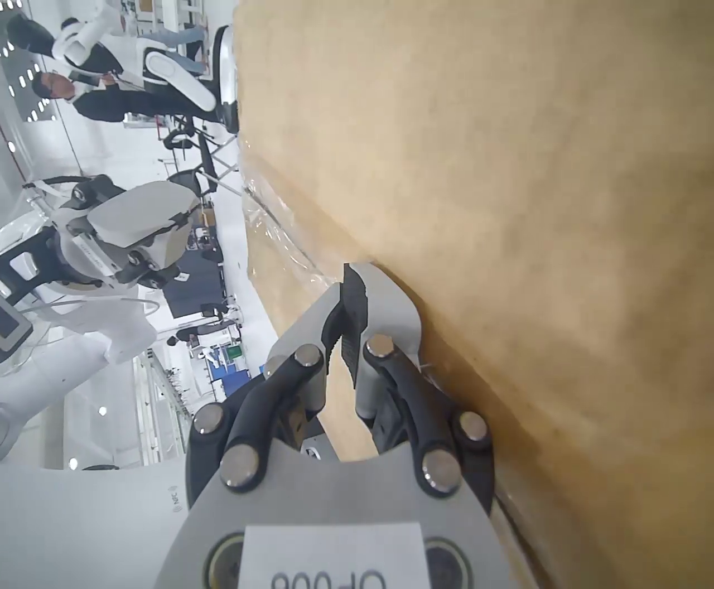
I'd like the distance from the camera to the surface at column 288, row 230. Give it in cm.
17.3cm
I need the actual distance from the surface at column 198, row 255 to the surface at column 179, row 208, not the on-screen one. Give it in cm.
501.0cm
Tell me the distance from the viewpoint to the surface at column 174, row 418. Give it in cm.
539.6cm
